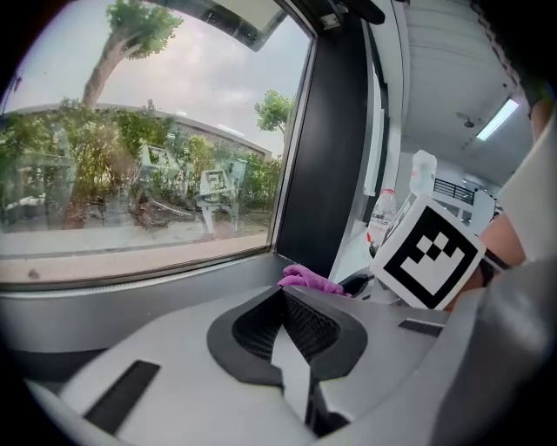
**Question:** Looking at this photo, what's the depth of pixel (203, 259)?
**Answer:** 7 inches

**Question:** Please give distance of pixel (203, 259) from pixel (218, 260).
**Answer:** 1 inch

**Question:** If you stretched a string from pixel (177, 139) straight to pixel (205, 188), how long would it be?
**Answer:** 3 inches

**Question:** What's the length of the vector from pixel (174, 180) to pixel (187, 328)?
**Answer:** 6 inches

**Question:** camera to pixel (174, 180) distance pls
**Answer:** 5 inches

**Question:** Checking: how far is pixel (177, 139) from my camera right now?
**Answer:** 4 inches

